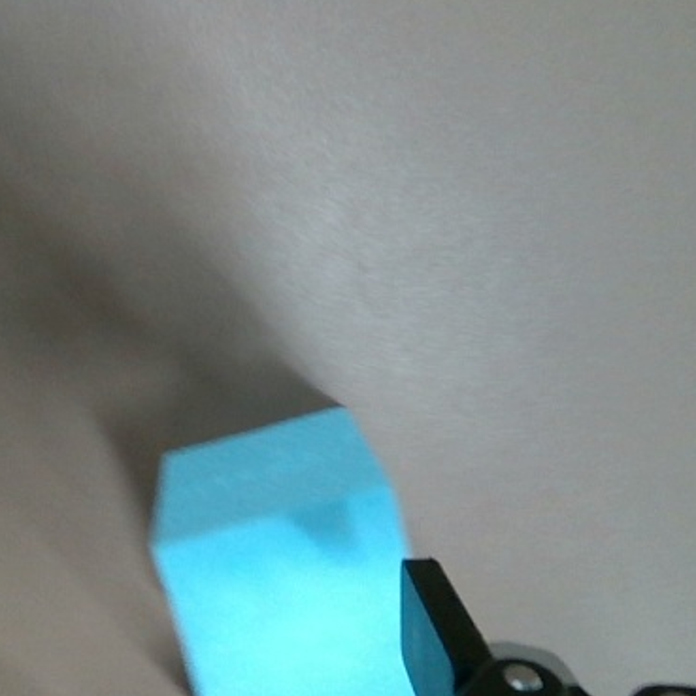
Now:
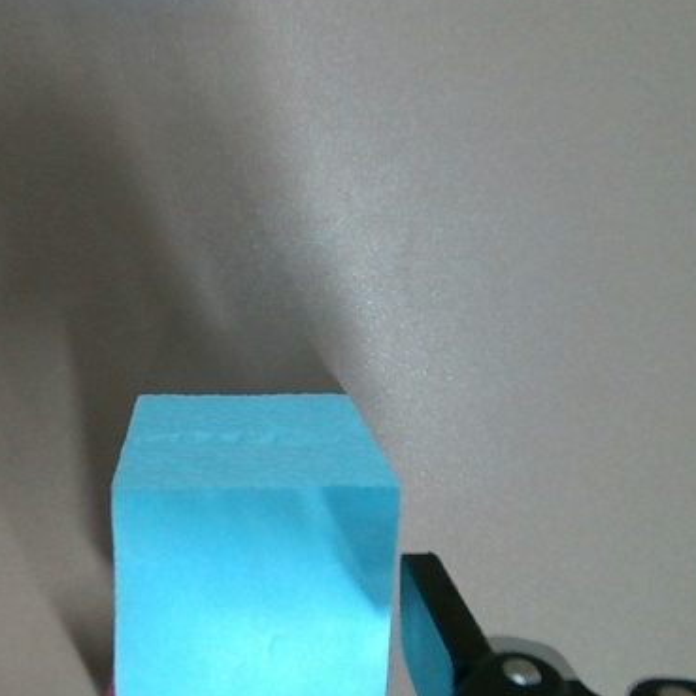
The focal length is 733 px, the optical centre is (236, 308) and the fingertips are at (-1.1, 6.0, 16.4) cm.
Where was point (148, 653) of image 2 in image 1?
[217, 674]
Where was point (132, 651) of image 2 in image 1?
[203, 675]
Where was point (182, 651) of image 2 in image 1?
[244, 666]
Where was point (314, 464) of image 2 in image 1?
[317, 483]
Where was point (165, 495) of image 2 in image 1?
[194, 541]
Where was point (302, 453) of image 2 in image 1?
[307, 474]
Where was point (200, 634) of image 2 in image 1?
[256, 649]
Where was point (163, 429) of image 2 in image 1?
[188, 481]
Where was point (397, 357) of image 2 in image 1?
[389, 366]
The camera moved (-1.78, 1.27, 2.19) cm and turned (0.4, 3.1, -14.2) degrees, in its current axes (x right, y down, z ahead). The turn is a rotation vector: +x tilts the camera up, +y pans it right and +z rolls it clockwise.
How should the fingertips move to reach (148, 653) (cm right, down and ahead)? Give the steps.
Same point in image 1: (217, 674)
Lens distortion: small
Without the rotation = (217, 674) rotated by (-0.4, -3.1, 14.2) degrees = (87, 662)
Parallax in x = 87 - 148 = -61 px
Pixels from centre = 87 - 236 = -149 px
Depth = (focal length × move right - pixels from centre × move ahead) / parallax = (733 × (-1.78) - (-149) × 2.19) / (-61) = (-1304.74 - (-326.31)) / (-61) = -978.43 / (-61) = 16.0 cm
Right of the camera = (x - centre x) × depth / focal length = (148 - 236) × 16.0 / 733 = -1.9 cm
Down from the camera = (y - centre y) × depth / focal length = (653 - 308) × 16.0 / 733 = 7.5 cm
From the fingertips = (right, down, depth) - fingertips = (-1.9, 7.5, 16.0) - (-1.1, 6.0, 16.4) = (-0.8, 1.5, -0.4) cm
If I closed now, would that point be between the fingertips? maybe
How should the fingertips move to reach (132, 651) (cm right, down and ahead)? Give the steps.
Same point in image 1: (203, 675)
Lens distortion: small
Without the rotation = (203, 675) rotated by (-0.4, -3.1, 14.2) degrees = (73, 660)
Parallax in x = 73 - 132 = -59 px
Pixels from centre = 73 - 236 = -163 px
Depth = (focal length × move right - pixels from centre × move ahead) / parallax = (733 × (-1.78) - (-163) × 2.19) / (-59) = (-1304.74 - (-356.97)) / (-59) = -947.77 / (-59) = 16.1 cm
Right of the camera = (x - centre x) × depth / focal length = (132 - 236) × 16.1 / 733 = -2.3 cm
Down from the camera = (y - centre y) × depth / focal length = (651 - 308) × 16.1 / 733 = 7.5 cm
From the fingertips = (right, down, depth) - fingertips = (-2.3, 7.5, 16.1) - (-1.1, 6.0, 16.4) = (-1.2, 1.5, -0.3) cm
If I closed now, would that point be between the fingertips? maybe
